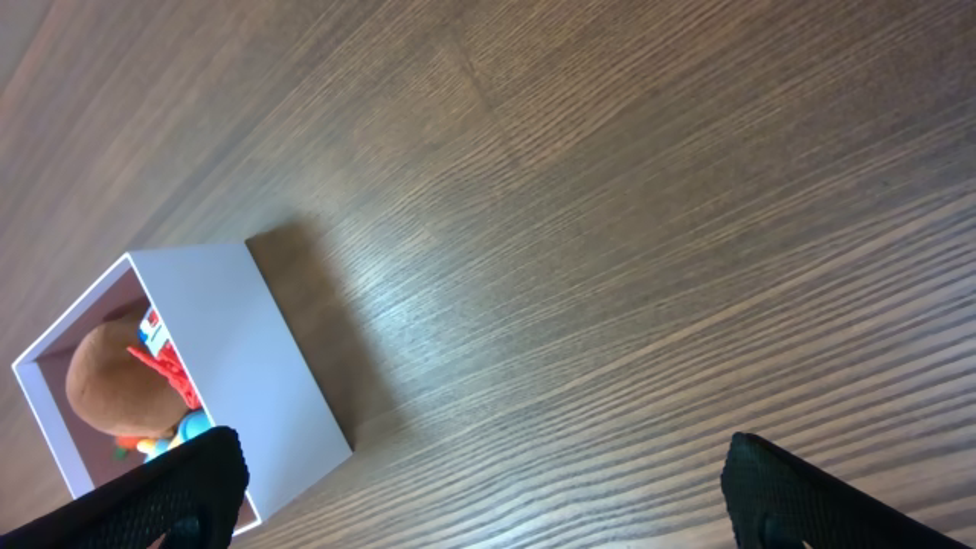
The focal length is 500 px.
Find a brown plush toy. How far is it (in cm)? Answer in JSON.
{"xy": [124, 398], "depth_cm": 35.8}
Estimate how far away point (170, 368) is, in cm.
34.2
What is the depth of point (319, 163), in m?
0.354
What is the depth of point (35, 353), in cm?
38.3
